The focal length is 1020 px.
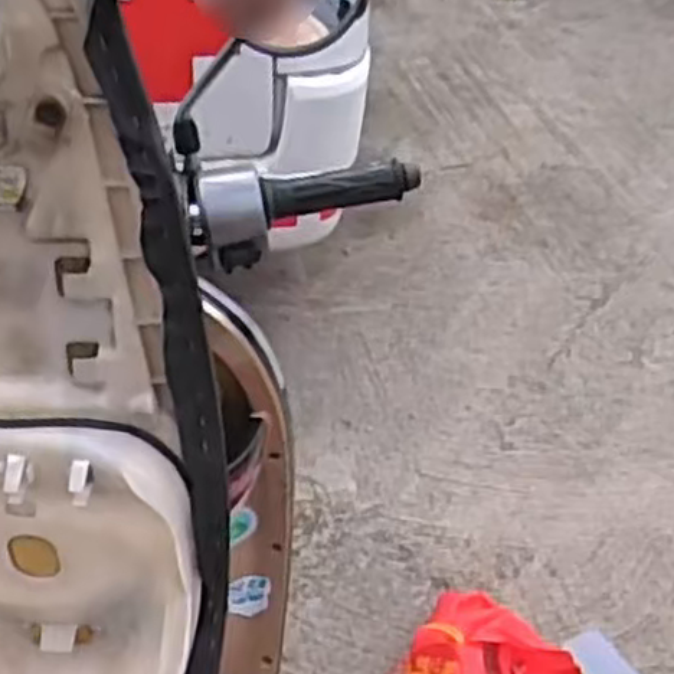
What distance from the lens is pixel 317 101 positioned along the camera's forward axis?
5.604 ft

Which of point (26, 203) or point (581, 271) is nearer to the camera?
point (26, 203)

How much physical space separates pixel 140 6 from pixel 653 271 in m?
1.45

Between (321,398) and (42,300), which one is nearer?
(42,300)

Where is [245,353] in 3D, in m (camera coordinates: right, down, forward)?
(-0.091, 0.017, 1.001)

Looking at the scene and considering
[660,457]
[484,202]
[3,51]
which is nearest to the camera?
[3,51]

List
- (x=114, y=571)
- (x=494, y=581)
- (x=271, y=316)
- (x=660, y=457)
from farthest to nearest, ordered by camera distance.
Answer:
1. (x=271, y=316)
2. (x=660, y=457)
3. (x=494, y=581)
4. (x=114, y=571)

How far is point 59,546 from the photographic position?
0.79 metres

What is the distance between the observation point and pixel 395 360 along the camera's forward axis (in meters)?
2.28

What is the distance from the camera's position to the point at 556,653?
5.360ft

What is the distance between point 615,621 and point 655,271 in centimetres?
103.5

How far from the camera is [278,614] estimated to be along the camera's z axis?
1260mm

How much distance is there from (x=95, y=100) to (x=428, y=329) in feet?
5.84

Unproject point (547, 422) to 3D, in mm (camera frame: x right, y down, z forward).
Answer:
(429, 179, 2126)

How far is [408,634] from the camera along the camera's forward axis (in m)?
1.72

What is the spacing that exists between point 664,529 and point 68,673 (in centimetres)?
130.7

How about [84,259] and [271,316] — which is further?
[271,316]

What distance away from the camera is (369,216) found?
8.975 feet

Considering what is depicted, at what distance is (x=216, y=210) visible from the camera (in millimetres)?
831

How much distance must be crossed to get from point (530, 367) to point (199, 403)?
1.60m

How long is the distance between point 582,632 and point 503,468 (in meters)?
0.40

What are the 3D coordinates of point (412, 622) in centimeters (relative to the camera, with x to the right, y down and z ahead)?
(13.0, 49.5, 174.2)

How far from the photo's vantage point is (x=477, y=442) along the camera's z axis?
2077 millimetres
